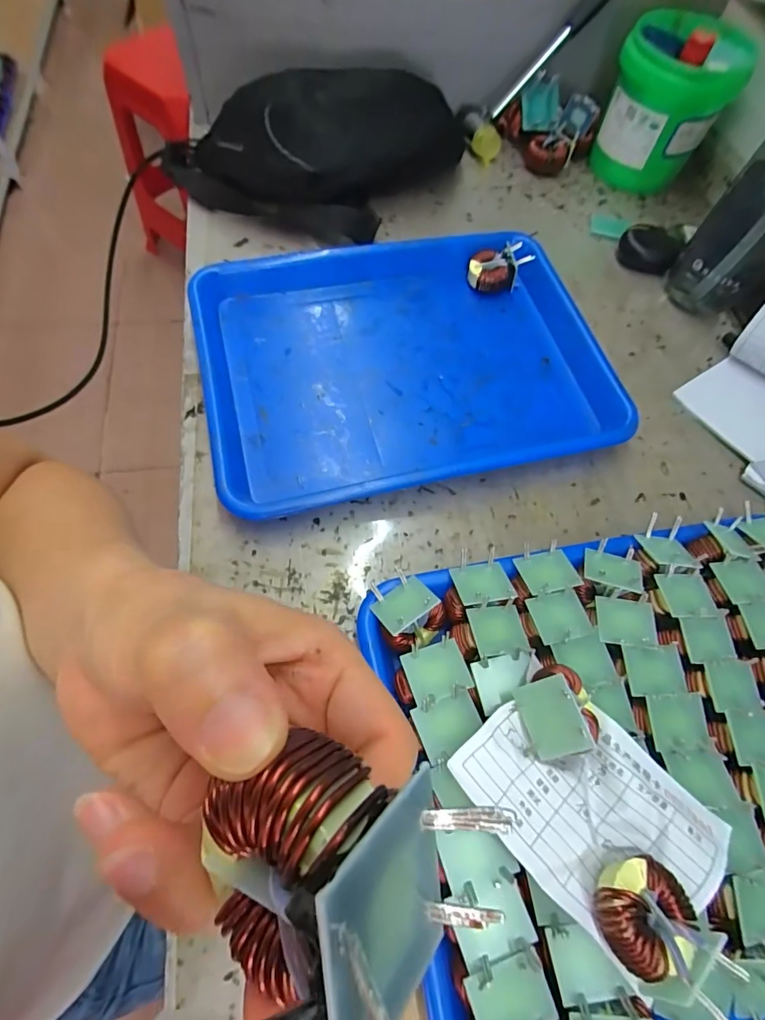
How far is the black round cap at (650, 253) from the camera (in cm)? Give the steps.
Edge pixels: (616, 249), (682, 249)
Real size ≈ 6.9 cm
Size in the image = 682 - 616 = 66 px
Focal length ≈ 460 px
Distance from the camera = focal length * real size / size in the image = 460 * 6.9 / 66 = 48.1 cm
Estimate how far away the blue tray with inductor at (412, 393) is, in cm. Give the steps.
Edge pixels: (210, 460), (626, 390)
Real size ≈ 36.6 cm
Size in the image = sqrt((626 - 210)^2 + (460 - 390)^2) = 422 px
Distance from the camera = focal length * real size / size in the image = 460 * 36.6 / 422 = 39.9 cm
